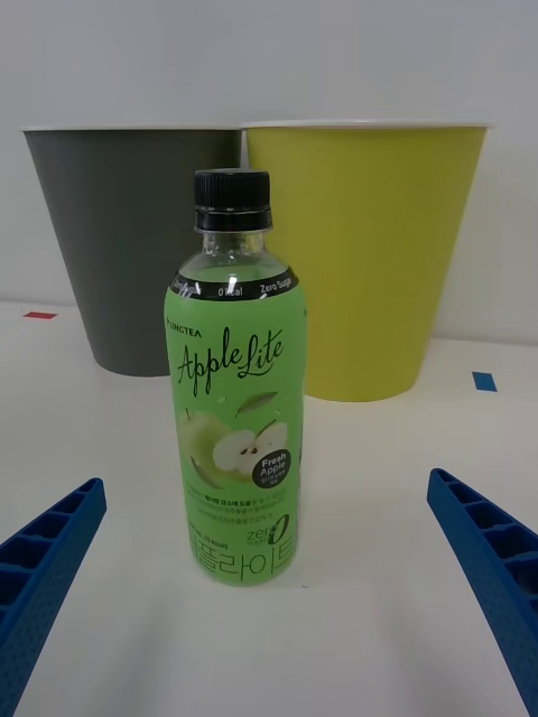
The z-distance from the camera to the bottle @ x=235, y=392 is 17.9 cm.
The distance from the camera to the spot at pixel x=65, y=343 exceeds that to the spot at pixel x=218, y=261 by 35.6 cm.
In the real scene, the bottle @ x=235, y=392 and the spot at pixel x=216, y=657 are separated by 12.8 cm, point to point.
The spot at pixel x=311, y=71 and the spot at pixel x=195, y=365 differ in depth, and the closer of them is the spot at pixel x=195, y=365.
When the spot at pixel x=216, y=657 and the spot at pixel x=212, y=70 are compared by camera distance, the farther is the spot at pixel x=212, y=70.
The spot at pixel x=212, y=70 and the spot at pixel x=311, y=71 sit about 10.6 cm from each other.
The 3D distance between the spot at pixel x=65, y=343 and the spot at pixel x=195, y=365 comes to 40.9 cm.
